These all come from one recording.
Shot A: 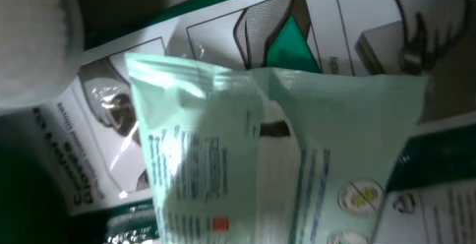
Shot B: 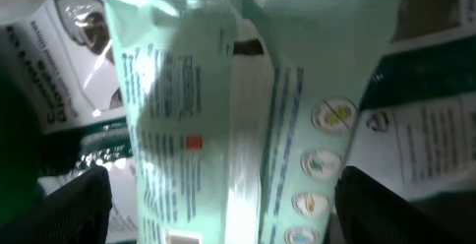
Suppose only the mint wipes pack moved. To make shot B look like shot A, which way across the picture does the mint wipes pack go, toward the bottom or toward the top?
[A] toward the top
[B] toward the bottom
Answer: B
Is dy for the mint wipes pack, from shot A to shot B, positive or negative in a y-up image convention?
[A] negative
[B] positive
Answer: B
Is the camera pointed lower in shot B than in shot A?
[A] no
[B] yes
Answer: B
